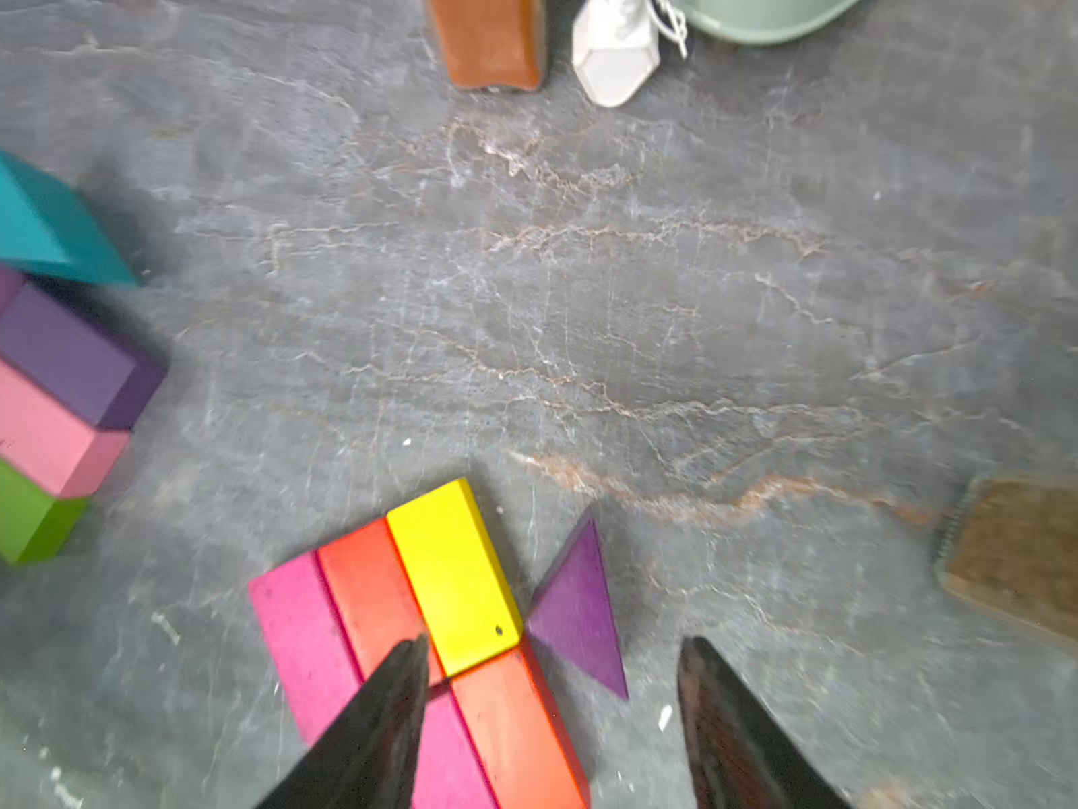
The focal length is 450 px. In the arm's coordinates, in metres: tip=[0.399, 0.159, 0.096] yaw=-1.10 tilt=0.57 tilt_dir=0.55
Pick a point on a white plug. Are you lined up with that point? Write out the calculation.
White plug: at (613, 56)
Spot straight below the gripper: (563, 582)
Error right in the picture: about 0.016 m
Error up in the picture: about 0.176 m
Picture right, in the arm's axes = (cos(yaw), sin(yaw)) = (cos(-1.10), sin(-1.10)) = (0.454, -0.891)
Picture up, in the arm's axes = (-sin(yaw), cos(yaw)) = (0.891, 0.454)
Move = error right * picture right + error up * picture up = 0.016 * (0.454, -0.891) + 0.176 * (0.891, 0.454) = (0.164, 0.066) m
New position = tip + move = (0.399, 0.159) + (0.164, 0.066) = (0.563, 0.225) m
Distance to move = sqrt(0.164^2 + 0.066^2) = 0.177 m
Lined up (within 0.02 m)? 0.177 >= 0.02, so no
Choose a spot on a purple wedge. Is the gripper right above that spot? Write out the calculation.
Purple wedge: at (578, 617)
Spot straight below the gripper: (563, 582)
Error right in the picture: about 0.005 m
Error up in the picture: about -0.010 m
Picture right, in the arm's axes = (cos(yaw), sin(yaw)) = (cos(-1.10), sin(-1.10)) = (0.454, -0.891)
Picture up, in the arm's axes = (-sin(yaw), cos(yaw)) = (0.891, 0.454)
Move = error right * picture right + error up * picture up = 0.005 * (0.454, -0.891) + (-0.010) * (0.891, 0.454) = (-0.007, -0.009) m
New position = tip + move = (0.399, 0.159) + (-0.007, -0.009) = (0.392, 0.150) m
Distance to move = sqrt((-0.007)^2 + (-0.009)^2) = 0.011 m
Lined up (within 0.02 m)? 0.011 < 0.02, so yes
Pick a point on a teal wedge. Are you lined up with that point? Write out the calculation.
Teal wedge: at (37, 224)
Spot straight below the gripper: (563, 582)
Error right in the picture: about -0.200 m
Error up in the picture: about 0.119 m
Picture right, in the arm's axes = (cos(yaw), sin(yaw)) = (cos(-1.10), sin(-1.10)) = (0.454, -0.891)
Picture up, in the arm's axes = (-sin(yaw), cos(yaw)) = (0.891, 0.454)
Move = error right * picture right + error up * picture up = -0.200 * (0.454, -0.891) + 0.119 * (0.891, 0.454) = (0.015, 0.232) m
New position = tip + move = (0.399, 0.159) + (0.015, 0.232) = (0.414, 0.391) m
Distance to move = sqrt(0.015^2 + 0.232^2) = 0.232 m
Lined up (within 0.02 m)? 0.232 >= 0.02, so no
